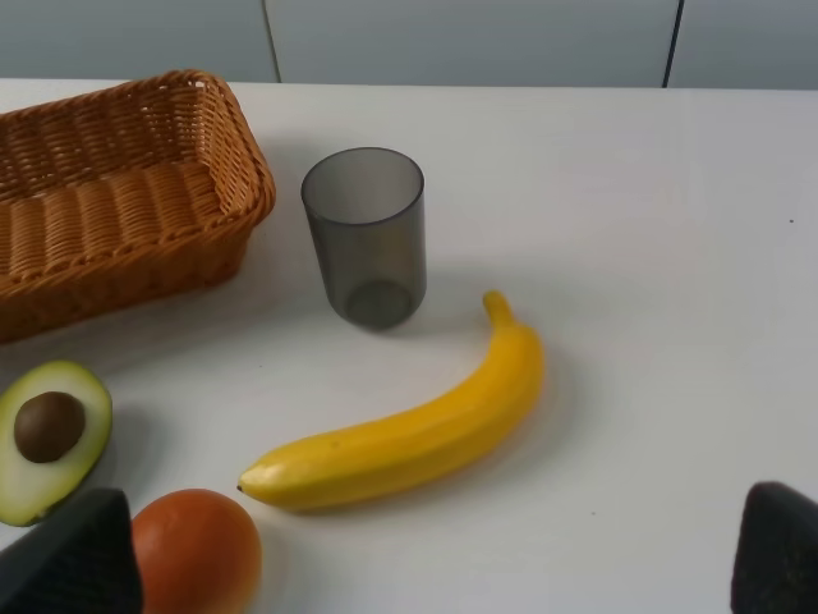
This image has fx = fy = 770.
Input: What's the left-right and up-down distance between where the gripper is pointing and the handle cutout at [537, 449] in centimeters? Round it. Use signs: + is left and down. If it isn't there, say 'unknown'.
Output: unknown
Input: How far do I shift left or right to line up with the basket at [129, 275] in centimeters? Round it. Positive means left. If it isn't there, say 'unknown'.
Output: 17
Input: where's the orange-pink round fruit at [193, 553] from the tool tip, lateral vertical and depth
[centimeters] Round it. Count left and down and forward as positive. If it isn't there, say 'unknown'.
Output: 10, 16, 18
Input: Where in the image do you see a grey translucent cup, and how far from the camera (in centimeters)? If it isn't there, say 'unknown'.
Output: [366, 236], 42 cm
